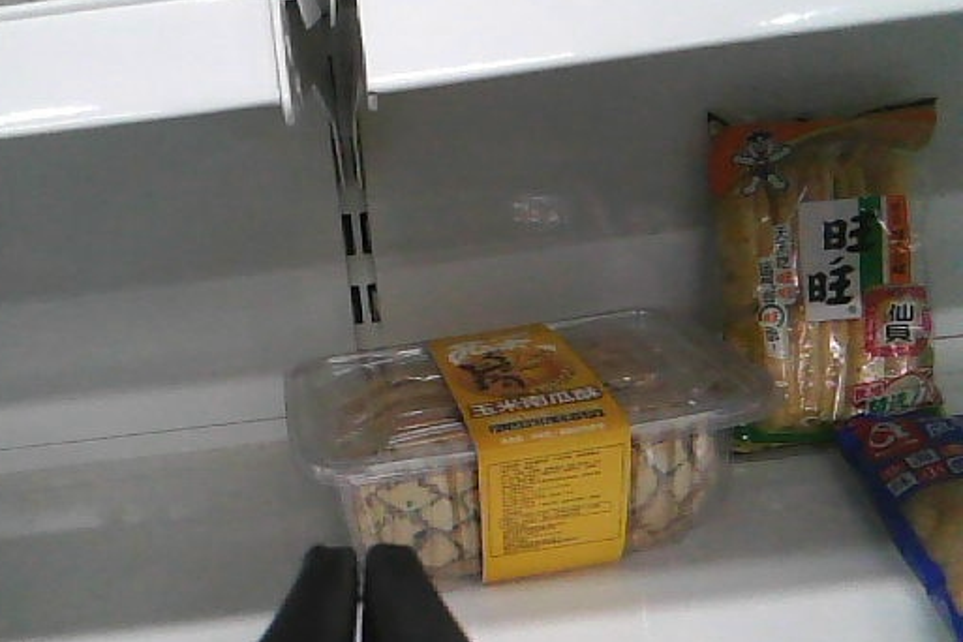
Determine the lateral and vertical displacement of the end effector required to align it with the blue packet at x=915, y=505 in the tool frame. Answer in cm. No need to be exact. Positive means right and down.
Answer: [27, 15]
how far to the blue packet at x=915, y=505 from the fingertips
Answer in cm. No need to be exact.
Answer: 43
